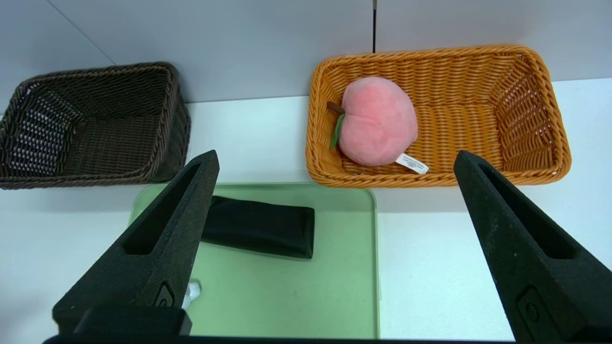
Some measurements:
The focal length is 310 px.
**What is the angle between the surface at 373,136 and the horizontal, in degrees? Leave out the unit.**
40

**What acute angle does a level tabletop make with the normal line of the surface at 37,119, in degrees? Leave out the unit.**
11

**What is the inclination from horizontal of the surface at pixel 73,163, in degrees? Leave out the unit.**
2

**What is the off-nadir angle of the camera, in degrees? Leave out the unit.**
26

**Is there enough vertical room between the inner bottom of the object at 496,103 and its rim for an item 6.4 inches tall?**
Nope.

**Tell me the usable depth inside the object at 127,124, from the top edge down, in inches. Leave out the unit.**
3.8

